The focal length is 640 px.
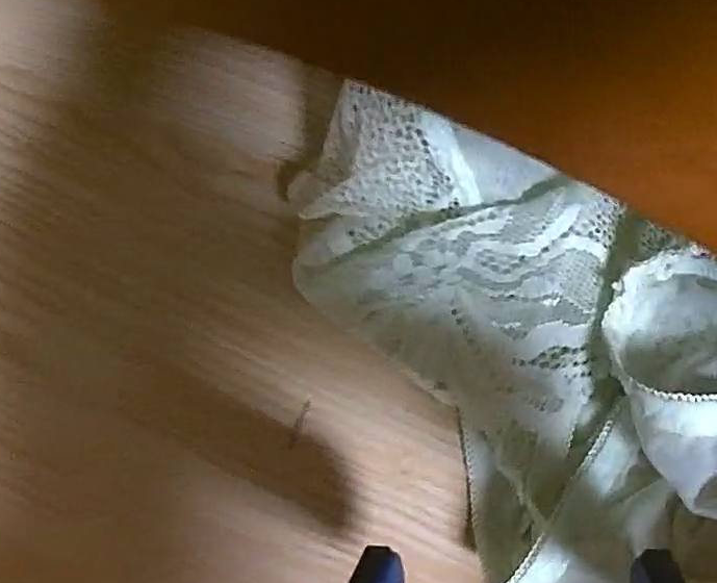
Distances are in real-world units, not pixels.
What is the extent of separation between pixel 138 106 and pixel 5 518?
12.0cm

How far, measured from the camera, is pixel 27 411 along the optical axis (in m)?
0.149

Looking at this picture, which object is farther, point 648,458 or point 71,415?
point 71,415

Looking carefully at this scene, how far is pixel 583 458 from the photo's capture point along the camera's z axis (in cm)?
13.2

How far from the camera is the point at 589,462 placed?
131mm

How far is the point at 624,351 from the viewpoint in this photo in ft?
0.422

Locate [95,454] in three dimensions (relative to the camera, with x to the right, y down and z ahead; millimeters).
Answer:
(-67, 37, 146)

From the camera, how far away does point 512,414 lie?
0.139 metres

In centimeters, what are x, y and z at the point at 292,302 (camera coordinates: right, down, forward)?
(-1.7, 0.3, 16.3)

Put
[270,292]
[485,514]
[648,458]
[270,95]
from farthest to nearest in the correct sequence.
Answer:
[270,95]
[270,292]
[485,514]
[648,458]

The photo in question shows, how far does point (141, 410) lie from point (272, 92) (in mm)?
98

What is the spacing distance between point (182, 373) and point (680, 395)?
0.381 ft

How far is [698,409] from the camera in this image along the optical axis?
0.383 ft

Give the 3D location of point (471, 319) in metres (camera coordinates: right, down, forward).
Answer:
(0.025, 0.006, 0.140)

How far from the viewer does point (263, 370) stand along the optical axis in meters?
0.156

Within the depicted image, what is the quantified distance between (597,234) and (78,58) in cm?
17.0

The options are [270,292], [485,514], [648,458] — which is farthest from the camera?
[270,292]

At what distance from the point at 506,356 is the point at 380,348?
30 mm

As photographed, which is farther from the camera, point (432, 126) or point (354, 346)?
point (354, 346)

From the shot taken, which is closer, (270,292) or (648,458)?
(648,458)

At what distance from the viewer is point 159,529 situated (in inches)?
5.55

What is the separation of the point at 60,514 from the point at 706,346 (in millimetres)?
157

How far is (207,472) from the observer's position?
146 mm
